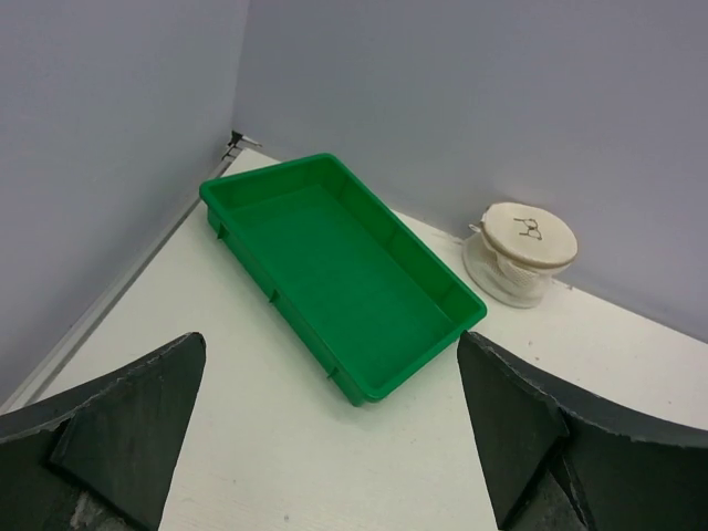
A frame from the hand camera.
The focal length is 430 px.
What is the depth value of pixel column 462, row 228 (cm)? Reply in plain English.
From the viewpoint of this photo, pixel column 462, row 228 is 82.7 cm away.
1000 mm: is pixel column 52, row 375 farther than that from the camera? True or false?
False
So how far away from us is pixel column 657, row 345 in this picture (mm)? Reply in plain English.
From the viewpoint of this photo, pixel column 657, row 345 is 783 mm away.
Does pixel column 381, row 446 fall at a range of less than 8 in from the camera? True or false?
False
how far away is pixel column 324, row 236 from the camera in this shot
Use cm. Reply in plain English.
Pixel column 324, row 236 lies at roughly 68.4 cm from the camera.
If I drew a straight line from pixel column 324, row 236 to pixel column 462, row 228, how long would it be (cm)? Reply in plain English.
Straight-line distance, pixel column 324, row 236 to pixel column 462, row 228: 29.2 cm.
